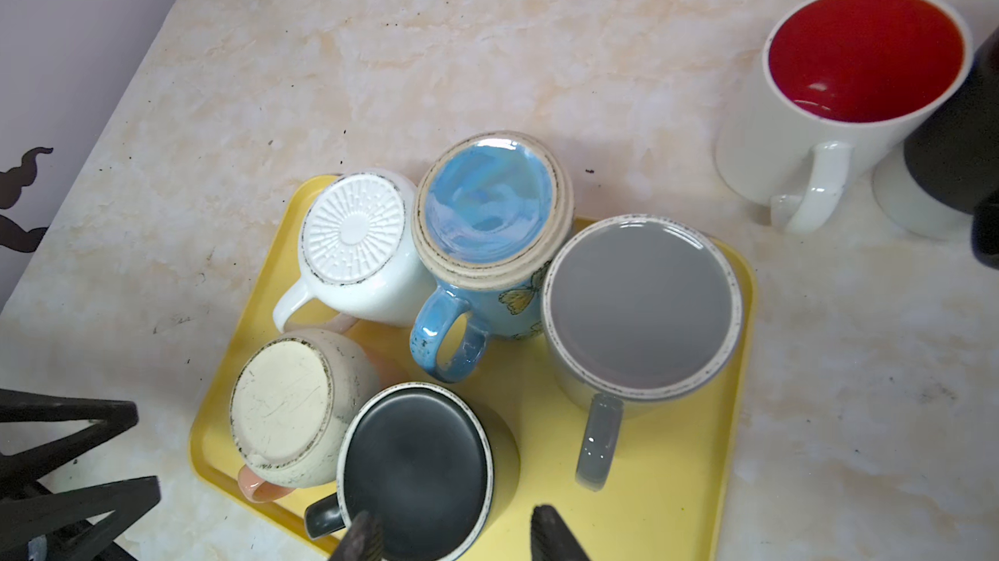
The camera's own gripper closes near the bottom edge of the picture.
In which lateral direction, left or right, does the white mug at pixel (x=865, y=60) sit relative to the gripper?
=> Right
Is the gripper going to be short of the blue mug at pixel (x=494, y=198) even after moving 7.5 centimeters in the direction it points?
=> Yep
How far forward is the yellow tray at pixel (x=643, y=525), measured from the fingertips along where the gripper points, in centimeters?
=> About 8.8 centimeters
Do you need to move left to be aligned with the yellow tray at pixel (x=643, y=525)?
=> Nope
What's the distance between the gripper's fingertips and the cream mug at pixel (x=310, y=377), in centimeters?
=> About 14.8 centimeters
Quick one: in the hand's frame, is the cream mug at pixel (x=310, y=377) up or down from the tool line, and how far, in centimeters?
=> 4.3 centimeters down
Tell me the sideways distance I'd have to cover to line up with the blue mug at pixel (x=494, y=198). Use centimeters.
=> 2.3 centimeters right
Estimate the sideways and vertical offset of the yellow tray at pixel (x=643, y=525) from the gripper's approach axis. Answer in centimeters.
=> 11.6 centimeters right / 12.4 centimeters down
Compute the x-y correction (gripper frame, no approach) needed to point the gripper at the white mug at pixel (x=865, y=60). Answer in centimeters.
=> 24.7 centimeters right / 10.8 centimeters up
